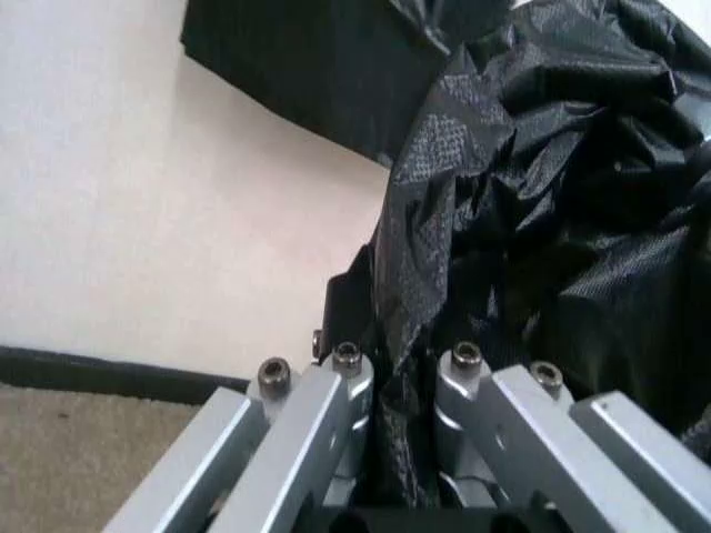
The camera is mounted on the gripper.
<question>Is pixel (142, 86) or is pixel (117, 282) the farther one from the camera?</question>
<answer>Pixel (117, 282).</answer>
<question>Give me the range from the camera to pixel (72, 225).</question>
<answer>39.0 cm.</answer>
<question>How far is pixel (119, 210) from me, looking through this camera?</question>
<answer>39.9 cm.</answer>
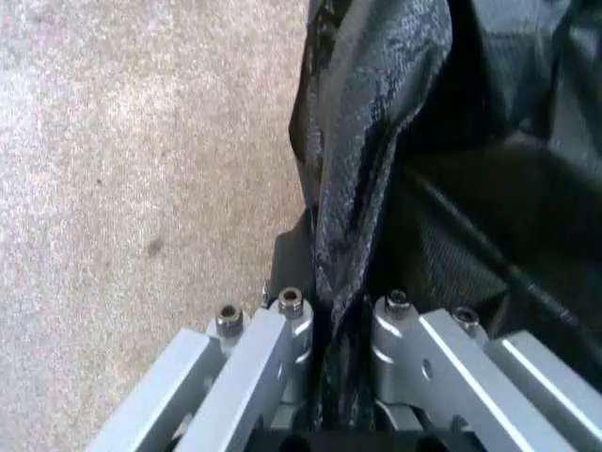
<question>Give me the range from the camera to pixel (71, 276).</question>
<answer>31.8 cm.</answer>
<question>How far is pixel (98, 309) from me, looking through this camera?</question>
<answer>31.4 cm.</answer>
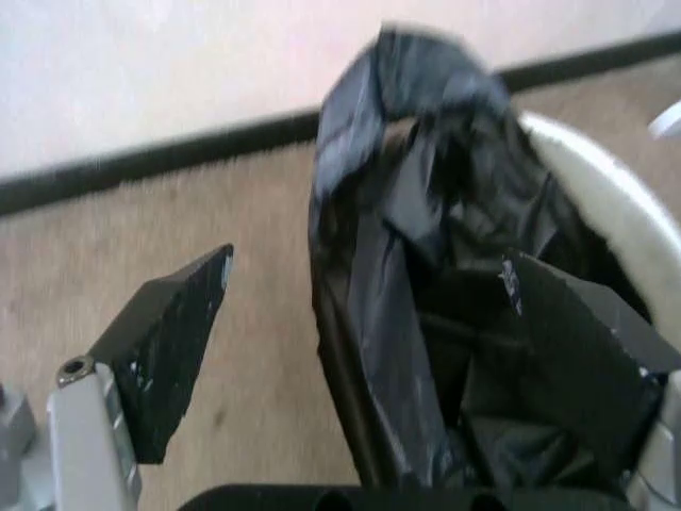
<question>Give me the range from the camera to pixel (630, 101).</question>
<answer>70.8 cm.</answer>
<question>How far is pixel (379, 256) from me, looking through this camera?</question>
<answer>23.4 cm.</answer>
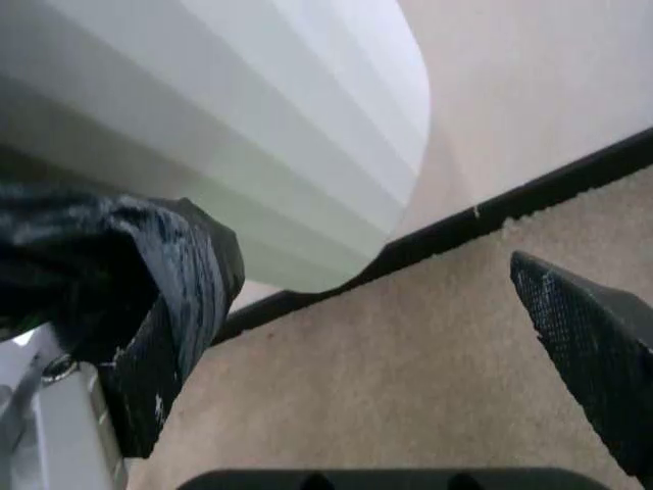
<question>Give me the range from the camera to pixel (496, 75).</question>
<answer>44.4 cm.</answer>
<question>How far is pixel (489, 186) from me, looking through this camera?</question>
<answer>53.9 cm.</answer>
